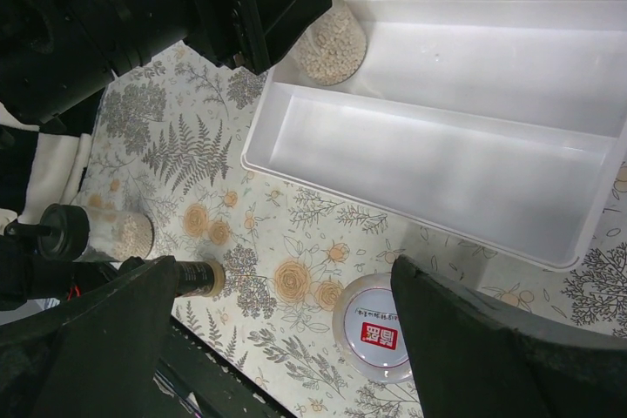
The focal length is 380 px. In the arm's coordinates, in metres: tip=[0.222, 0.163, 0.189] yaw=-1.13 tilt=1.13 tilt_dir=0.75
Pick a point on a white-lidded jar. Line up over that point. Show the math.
White-lidded jar: pixel (367, 330)
Spot straight below the gripper: (410, 265)
Offset right in the picture ≈ -0.001 m
Offset up in the picture ≈ -0.038 m
Picture right, in the arm's axes = (cos(yaw), sin(yaw)) = (cos(-1.13), sin(-1.13)) = (0.427, -0.904)
Picture up, in the arm's axes = (-sin(yaw), cos(yaw)) = (0.904, 0.427)
Move = offset right × picture right + offset up × picture up = -0.001 × (0.427, -0.904) + (-0.038) × (0.904, 0.427) = (-0.035, -0.015) m
Target = tip + move = (0.222, 0.163) + (-0.035, -0.015) = (0.187, 0.148) m
Length of the move = √((-0.035)² + (-0.015)²) = 0.038 m
Lined up to begin with (within 0.02 m)? 0.038 ≥ 0.02, so no
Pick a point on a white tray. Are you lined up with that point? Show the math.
White tray: pixel (469, 137)
Spot straight below the gripper: (410, 265)
Offset right in the picture ≈ 0.051 m
Offset up in the picture ≈ 0.098 m
Picture right, in the arm's axes = (cos(yaw), sin(yaw)) = (cos(-1.13), sin(-1.13)) = (0.427, -0.904)
Picture up, in the arm's axes = (-sin(yaw), cos(yaw)) = (0.904, 0.427)
Move = offset right × picture right + offset up × picture up = 0.051 × (0.427, -0.904) + 0.098 × (0.904, 0.427) = (0.110, -0.004) m
Target = tip + move = (0.222, 0.163) + (0.110, -0.004) = (0.332, 0.159) m
Length of the move = √(0.110² + (-0.004)²) = 0.110 m
Lined up (within 0.02 m)? 0.110 ≥ 0.02, so no
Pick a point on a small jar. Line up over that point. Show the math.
Small jar: pixel (328, 51)
Spot straight below the gripper: (410, 265)
Offset right in the picture ≈ -0.052 m
Offset up in the picture ≈ 0.188 m
Picture right, in the arm's axes = (cos(yaw), sin(yaw)) = (cos(-1.13), sin(-1.13)) = (0.427, -0.904)
Picture up, in the arm's axes = (-sin(yaw), cos(yaw)) = (0.904, 0.427)
Move = offset right × picture right + offset up × picture up = -0.052 × (0.427, -0.904) + 0.188 × (0.904, 0.427) = (0.148, 0.127) m
Target = tip + move = (0.222, 0.163) + (0.148, 0.127) = (0.370, 0.290) m
Length of the move = √(0.148² + 0.127²) = 0.195 m
Lined up to begin with (within 0.02 m)? 0.195 ≥ 0.02, so no
